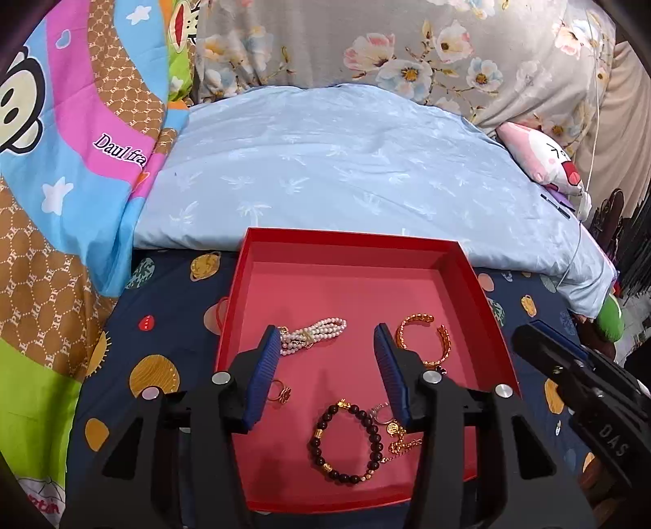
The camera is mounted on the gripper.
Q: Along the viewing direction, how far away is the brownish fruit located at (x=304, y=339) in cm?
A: not in view
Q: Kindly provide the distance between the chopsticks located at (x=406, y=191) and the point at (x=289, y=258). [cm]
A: no chopsticks in this image
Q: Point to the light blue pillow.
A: (x=345, y=162)
